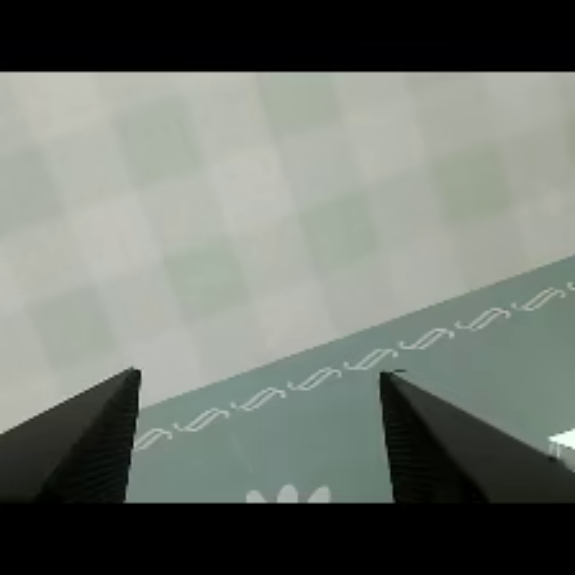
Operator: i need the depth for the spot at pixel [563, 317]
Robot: ~36.5 centimetres
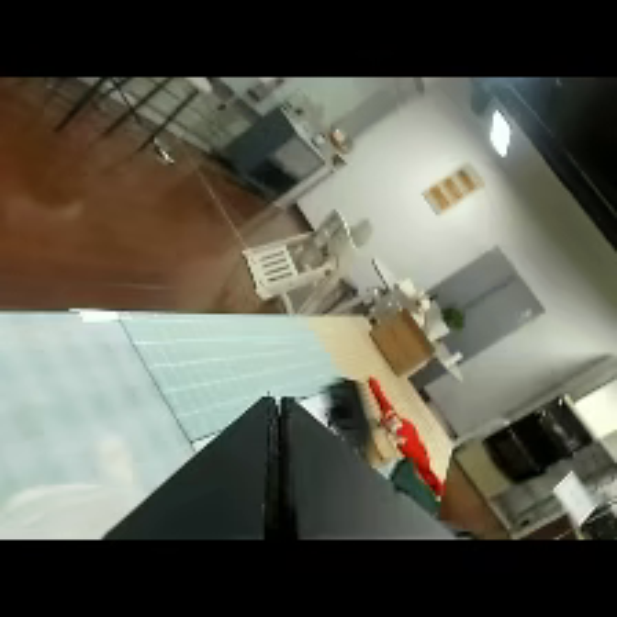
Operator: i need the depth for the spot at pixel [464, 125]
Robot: ~551.5 centimetres
